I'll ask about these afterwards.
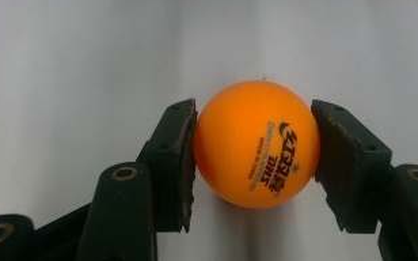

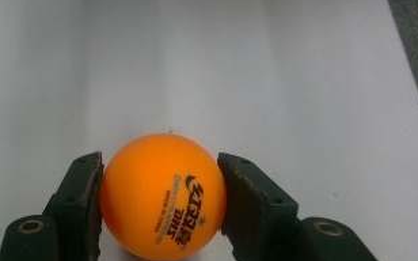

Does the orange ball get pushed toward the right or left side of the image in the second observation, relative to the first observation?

left

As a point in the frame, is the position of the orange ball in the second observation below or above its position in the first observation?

below

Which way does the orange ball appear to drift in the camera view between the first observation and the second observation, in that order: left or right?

left

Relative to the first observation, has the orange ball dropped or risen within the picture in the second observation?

dropped

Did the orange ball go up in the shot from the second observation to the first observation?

yes

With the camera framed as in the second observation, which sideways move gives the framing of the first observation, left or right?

left

